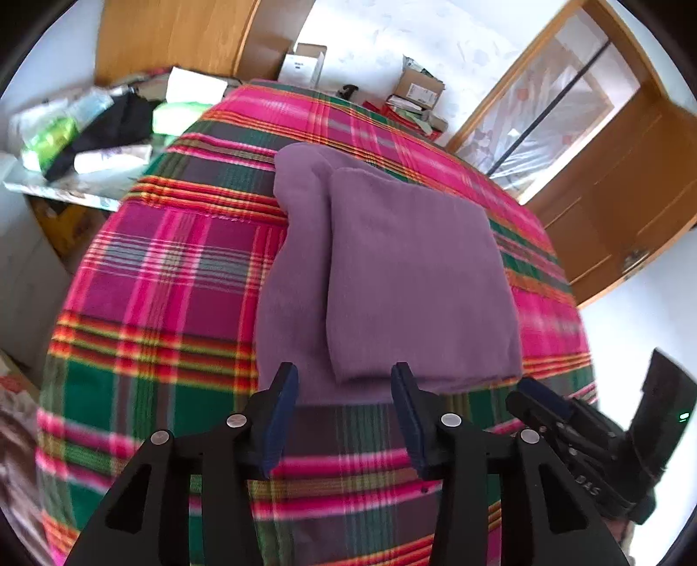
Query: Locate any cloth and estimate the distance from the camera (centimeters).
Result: (x=405, y=270), 16.7 centimeters
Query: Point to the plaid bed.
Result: (x=174, y=270)
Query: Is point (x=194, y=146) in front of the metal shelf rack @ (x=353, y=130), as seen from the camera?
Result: I can't find the metal shelf rack in this picture.
